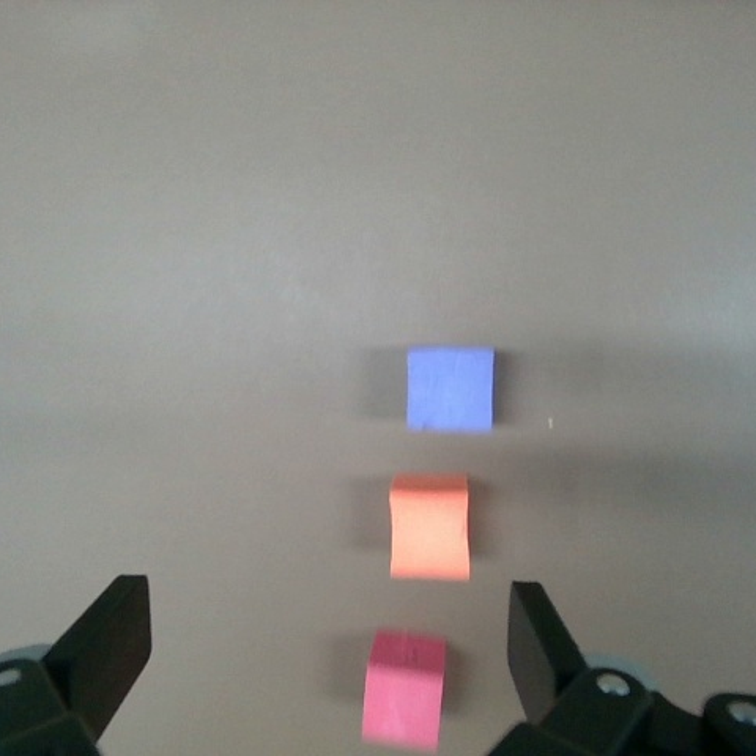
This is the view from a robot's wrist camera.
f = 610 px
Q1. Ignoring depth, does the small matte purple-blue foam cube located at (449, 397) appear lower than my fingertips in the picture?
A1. No.

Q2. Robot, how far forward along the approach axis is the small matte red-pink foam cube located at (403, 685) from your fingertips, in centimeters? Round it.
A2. Looks like 29 centimeters.

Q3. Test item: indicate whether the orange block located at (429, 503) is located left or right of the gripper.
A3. Going by the photo, right.

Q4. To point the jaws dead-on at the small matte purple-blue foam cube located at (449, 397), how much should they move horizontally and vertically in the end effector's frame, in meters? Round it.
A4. Move the gripper 0.07 meters right and 0.03 meters up.

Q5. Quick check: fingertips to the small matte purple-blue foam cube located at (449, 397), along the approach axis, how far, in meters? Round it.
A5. 0.28 meters ahead.

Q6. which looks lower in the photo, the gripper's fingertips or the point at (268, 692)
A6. The point at (268, 692) is lower in the photo.

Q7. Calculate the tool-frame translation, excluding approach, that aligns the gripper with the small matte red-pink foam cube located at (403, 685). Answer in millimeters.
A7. Aligning the claw with the small matte red-pink foam cube located at (403, 685) in the gripper's frame takes 37 millimeters right and 196 millimeters down.

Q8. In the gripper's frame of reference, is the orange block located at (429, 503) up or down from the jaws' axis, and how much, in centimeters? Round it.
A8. The TCP, moving up or down in the tool frame to center on the orange block located at (429, 503), needs to go 5 centimeters down.

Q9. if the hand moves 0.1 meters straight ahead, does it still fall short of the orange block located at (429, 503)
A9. yes

